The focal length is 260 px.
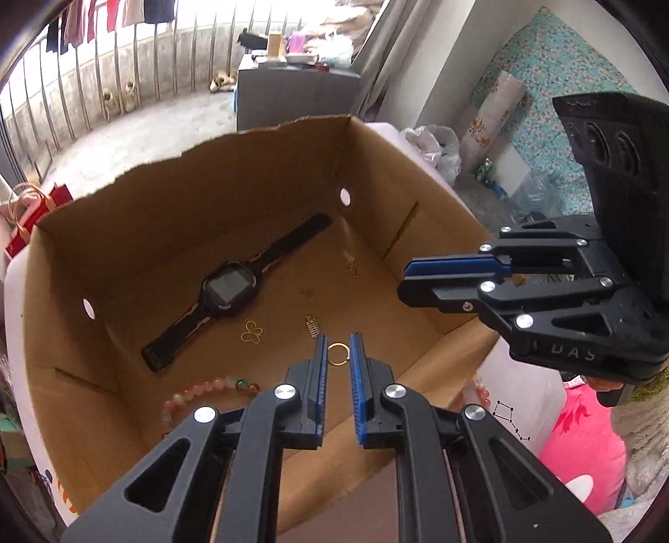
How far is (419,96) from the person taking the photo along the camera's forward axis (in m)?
1.088

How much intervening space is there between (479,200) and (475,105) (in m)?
0.697

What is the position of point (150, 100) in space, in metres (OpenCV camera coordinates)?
(-1.365, -1.339, 1.169)

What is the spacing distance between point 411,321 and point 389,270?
0.195 ft

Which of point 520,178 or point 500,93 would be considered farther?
point 520,178

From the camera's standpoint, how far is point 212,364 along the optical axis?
0.179 metres

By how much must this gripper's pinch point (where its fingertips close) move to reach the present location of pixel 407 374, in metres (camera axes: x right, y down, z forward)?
(0.063, 0.045, 0.074)

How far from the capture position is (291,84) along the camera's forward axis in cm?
85.9

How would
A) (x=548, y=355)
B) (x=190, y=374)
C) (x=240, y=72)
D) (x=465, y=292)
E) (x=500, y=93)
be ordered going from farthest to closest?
(x=500, y=93)
(x=240, y=72)
(x=190, y=374)
(x=465, y=292)
(x=548, y=355)

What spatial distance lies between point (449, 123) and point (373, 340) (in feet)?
5.736

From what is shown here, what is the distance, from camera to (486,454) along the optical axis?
47 mm

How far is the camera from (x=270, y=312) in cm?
21.4

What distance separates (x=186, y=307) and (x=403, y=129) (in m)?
1.522

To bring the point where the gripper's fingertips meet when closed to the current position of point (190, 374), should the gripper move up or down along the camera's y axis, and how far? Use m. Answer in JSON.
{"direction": "down", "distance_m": 0.039}

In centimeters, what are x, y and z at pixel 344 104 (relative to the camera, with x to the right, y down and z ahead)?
(4.6, -85.7, 103.1)

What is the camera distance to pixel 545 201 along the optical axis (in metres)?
1.122

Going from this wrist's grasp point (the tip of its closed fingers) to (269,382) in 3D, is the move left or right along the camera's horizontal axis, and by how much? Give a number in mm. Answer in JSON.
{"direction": "left", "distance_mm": 50}

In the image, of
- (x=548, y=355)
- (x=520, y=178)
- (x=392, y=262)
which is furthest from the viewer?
(x=520, y=178)

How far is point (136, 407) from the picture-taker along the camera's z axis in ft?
0.463

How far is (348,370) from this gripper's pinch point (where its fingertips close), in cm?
8.3

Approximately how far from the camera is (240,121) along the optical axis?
960mm

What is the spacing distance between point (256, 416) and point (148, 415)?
0.159 meters

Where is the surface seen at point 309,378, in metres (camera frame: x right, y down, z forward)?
(-0.009, 0.035, 0.089)

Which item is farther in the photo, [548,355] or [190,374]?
[190,374]

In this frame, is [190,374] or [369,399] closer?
[369,399]

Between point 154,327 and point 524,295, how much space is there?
0.253 metres

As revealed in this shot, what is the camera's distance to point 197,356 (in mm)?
179
